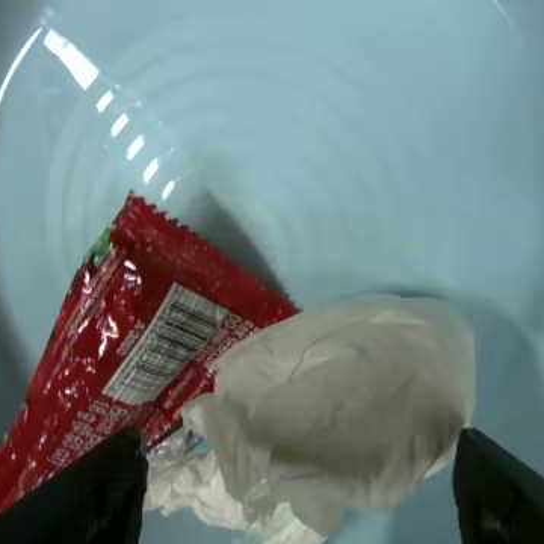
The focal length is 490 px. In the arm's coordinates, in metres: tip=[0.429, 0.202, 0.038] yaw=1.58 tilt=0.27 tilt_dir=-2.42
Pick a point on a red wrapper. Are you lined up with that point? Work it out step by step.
Red wrapper: at (163, 302)
Spot straight below the gripper: (303, 433)
Offset right in the picture ≈ -0.037 m
Offset up in the picture ≈ 0.021 m
Picture right, in the arm's axes = (cos(yaw), sin(yaw)) = (cos(1.58), sin(1.58)) = (-0.009, 1.000)
Picture up, in the arm's axes = (-sin(yaw), cos(yaw)) = (-1.000, -0.009)
Move = offset right × picture right + offset up × picture up = -0.037 × (-0.009, 1.000) + 0.021 × (-1.000, -0.009) = (-0.021, -0.037) m
New position = tip + move = (0.429, 0.202) + (-0.021, -0.037) = (0.408, 0.165) m
Distance to move = √((-0.021)² + (-0.037)²) = 0.043 m
Lined up (within 0.02 m)? 0.043 ≥ 0.02, so no
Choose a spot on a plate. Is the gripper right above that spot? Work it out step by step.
Plate: at (402, 145)
Spot straight below the gripper: (303, 433)
Offset right in the picture ≈ 0.018 m
Offset up in the picture ≈ 0.058 m
Picture right, in the arm's axes = (cos(yaw), sin(yaw)) = (cos(1.58), sin(1.58)) = (-0.009, 1.000)
Picture up, in the arm's axes = (-sin(yaw), cos(yaw)) = (-1.000, -0.009)
Move = offset right × picture right + offset up × picture up = 0.018 × (-0.009, 1.000) + 0.058 × (-1.000, -0.009) = (-0.058, 0.017) m
New position = tip + move = (0.429, 0.202) + (-0.058, 0.017) = (0.371, 0.219) m
Distance to move = √((-0.058)² + 0.017²) = 0.060 m
Lined up (within 0.02 m)? 0.060 ≥ 0.02, so no
